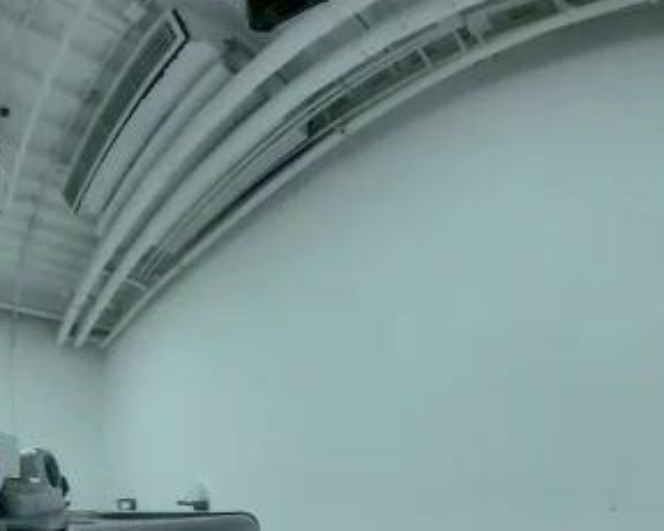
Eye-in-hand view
Seen from the camera, the spot at pixel (192, 305) lies at a depth of 2.1 m.
The distance from the camera to the spot at pixel (416, 171) comes out to 1.3 m.
Checking the spot at pixel (259, 382) against the spot at pixel (303, 474), the farther from the camera turns out to be the spot at pixel (259, 382).
